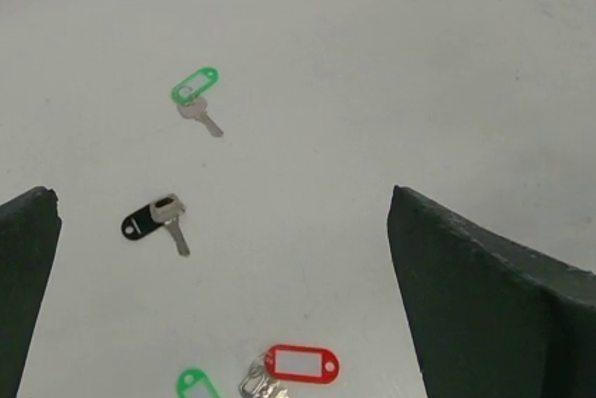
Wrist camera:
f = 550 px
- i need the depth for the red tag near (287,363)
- 36.0 centimetres
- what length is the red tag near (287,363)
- 4.9 centimetres
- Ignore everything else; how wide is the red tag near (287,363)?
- 2.1 centimetres
